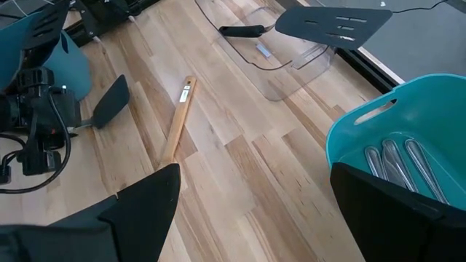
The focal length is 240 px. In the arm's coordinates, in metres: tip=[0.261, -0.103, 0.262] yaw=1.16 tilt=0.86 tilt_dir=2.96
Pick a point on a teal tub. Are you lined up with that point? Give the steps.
Teal tub: at (424, 116)
Where the gripper would land, going straight down: (290, 225)
Gap right in the image ≈ 0.197 m
Gap up in the image ≈ 0.132 m
Image right, in the arm's axes = (cos(yaw), sin(yaw)) = (cos(1.16), sin(1.16)) = (0.399, 0.917)
Image up, in the arm's axes = (-sin(yaw), cos(yaw)) = (-0.917, 0.399)
Move = gap right × image right + gap up × image up = 0.197 × (0.399, 0.917) + 0.132 × (-0.917, 0.399) = (-0.042, 0.233) m
New position = tip + move = (0.261, -0.103) + (-0.042, 0.233) = (0.219, 0.130) m
Length of the move = √((-0.042)² + 0.233²) = 0.237 m
Lined up (within 0.02 m)? 0.237 ≥ 0.02, so no
